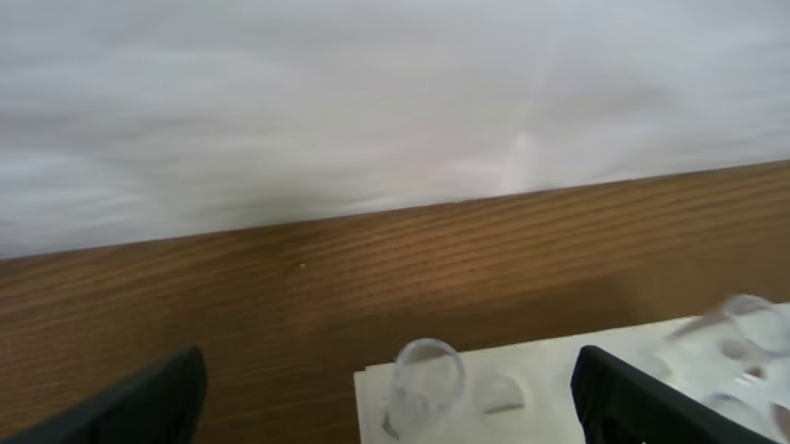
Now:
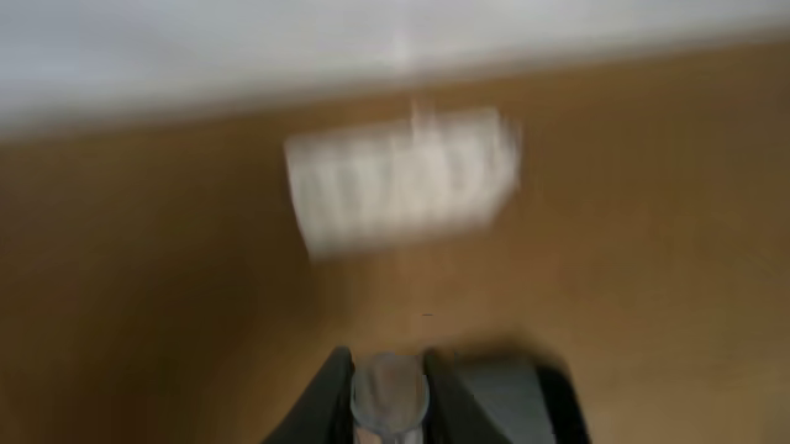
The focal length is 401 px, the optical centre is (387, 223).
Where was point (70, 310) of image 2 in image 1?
out of view
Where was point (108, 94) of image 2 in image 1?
[25, 207]
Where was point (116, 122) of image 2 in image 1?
[45, 251]
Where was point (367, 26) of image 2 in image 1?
[468, 93]
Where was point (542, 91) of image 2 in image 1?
[716, 197]
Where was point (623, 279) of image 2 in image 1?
out of view
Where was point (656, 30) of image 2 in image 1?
out of view
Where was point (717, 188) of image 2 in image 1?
out of view
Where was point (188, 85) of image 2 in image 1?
[163, 192]
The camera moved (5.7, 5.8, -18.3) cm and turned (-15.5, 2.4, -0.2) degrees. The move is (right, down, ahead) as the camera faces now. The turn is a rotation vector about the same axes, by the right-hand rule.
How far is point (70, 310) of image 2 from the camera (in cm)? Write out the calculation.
Match in image 1: out of view, so can't triangulate
Depth: about 35.5 cm
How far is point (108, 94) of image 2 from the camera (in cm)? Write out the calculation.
Match in image 1: (25, 207)
Lens distortion: small
Corrected for the turn = (25, 207) rotated by (15.5, -2.4, 0.2) degrees = (-26, 90)
Shift in x = -26 - 108 = -134 px
Pixels from centre = -26 - 387 = -413 px
Depth = (focal length * move right - pixels from centre * move ahead) / shift = (401 * 5.7 - (-413) * (-18.3)) / (-134) = (2285.7 - 7557.9) / (-134) = -5272.2 / (-134) = 39.3 cm
